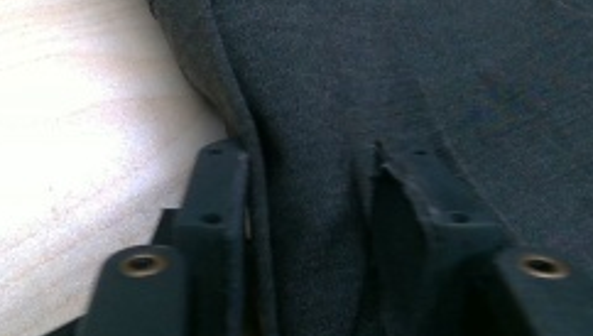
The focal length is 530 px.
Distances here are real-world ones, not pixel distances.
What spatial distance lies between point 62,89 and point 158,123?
24 mm

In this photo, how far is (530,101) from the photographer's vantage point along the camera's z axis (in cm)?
14.1

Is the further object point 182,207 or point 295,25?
point 295,25

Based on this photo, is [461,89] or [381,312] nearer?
[381,312]

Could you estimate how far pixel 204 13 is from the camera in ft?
0.368

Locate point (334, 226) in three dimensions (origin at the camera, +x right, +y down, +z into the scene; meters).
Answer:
(0.007, 0.011, 0.096)

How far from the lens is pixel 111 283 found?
0.064m

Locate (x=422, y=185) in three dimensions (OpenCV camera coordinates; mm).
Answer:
(20, 3, 85)

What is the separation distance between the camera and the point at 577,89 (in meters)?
0.150

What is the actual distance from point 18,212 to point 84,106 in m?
0.030

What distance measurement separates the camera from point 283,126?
4.07 inches

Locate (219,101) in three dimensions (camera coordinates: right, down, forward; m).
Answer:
(-0.015, -0.013, 0.104)

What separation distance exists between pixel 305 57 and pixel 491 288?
0.069 metres

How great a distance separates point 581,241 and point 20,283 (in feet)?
0.387

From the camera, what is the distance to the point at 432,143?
0.404 ft

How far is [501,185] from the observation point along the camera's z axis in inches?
4.89

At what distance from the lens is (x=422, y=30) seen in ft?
0.479

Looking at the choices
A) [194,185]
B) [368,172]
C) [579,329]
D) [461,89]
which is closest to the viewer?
[579,329]

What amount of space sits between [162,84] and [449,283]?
8.5cm

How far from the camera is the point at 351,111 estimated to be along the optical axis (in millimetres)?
116

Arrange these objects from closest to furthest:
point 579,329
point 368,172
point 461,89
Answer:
point 579,329, point 368,172, point 461,89

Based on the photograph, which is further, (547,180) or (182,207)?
(547,180)

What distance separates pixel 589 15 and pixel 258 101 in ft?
0.409
